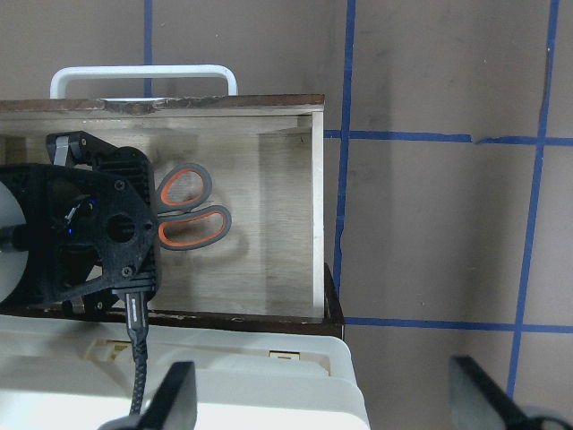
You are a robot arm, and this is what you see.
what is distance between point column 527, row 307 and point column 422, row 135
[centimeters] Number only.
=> 26.1
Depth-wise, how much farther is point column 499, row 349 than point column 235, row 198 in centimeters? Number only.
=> 13.8
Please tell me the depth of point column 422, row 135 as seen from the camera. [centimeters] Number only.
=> 50.5
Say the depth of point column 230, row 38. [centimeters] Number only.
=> 49.7
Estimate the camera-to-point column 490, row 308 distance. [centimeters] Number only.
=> 53.1
